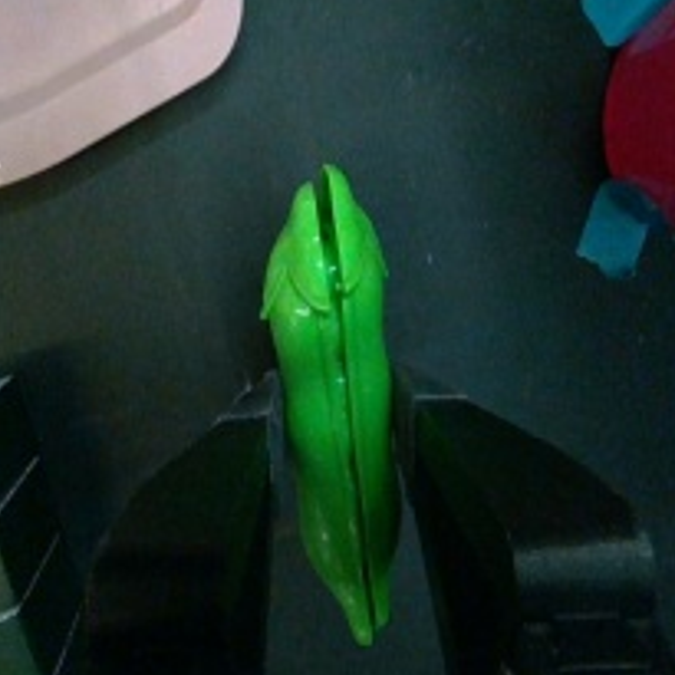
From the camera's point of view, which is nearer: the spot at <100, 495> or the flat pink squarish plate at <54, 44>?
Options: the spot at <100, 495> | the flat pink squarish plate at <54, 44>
the flat pink squarish plate at <54, 44>
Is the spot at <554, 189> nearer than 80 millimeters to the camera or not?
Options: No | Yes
No
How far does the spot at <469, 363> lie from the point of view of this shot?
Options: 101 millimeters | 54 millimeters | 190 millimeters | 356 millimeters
190 millimeters
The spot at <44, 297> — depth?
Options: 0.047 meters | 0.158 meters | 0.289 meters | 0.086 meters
0.158 meters
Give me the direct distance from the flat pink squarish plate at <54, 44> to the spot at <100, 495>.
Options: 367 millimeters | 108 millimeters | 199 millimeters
108 millimeters
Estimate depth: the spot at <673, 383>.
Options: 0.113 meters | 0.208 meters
0.208 meters
